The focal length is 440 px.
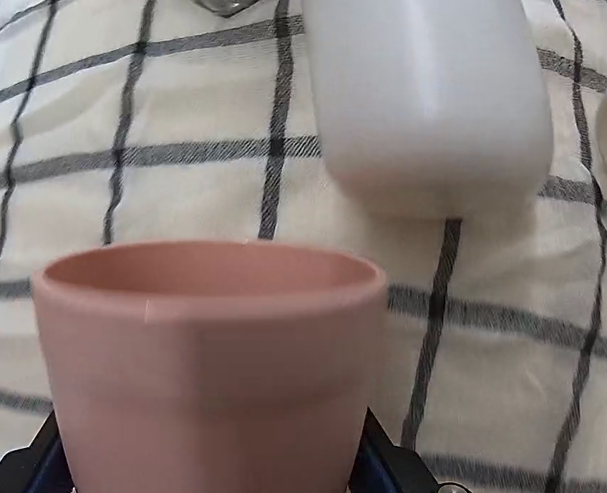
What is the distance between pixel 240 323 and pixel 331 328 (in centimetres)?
1.7

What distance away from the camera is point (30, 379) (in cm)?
15.3

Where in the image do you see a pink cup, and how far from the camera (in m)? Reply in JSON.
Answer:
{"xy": [205, 417], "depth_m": 0.063}

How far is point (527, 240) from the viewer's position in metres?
0.14

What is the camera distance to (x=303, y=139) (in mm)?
151

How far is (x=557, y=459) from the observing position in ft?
0.41

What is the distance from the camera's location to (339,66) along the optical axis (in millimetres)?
104

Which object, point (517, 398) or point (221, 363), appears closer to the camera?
point (221, 363)

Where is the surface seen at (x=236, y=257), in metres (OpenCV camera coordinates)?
(-0.020, 0.003, 0.131)

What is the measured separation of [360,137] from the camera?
10.2 centimetres

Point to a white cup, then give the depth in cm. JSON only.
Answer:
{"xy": [424, 73], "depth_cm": 9.3}

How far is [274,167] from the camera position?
0.15 m

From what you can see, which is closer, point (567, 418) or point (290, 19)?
point (567, 418)

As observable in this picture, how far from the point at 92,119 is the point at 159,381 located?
0.14 meters

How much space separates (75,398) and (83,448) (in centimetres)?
1.2

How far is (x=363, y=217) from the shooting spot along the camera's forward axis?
146 millimetres

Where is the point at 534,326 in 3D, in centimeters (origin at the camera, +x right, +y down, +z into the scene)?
(7.9, 2.4, 13.3)

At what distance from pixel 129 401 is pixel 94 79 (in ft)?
0.51

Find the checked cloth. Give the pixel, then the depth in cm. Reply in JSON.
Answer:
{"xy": [133, 174], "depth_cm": 15.8}

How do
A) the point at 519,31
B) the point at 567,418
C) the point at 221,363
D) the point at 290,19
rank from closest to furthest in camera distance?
the point at 221,363, the point at 519,31, the point at 567,418, the point at 290,19
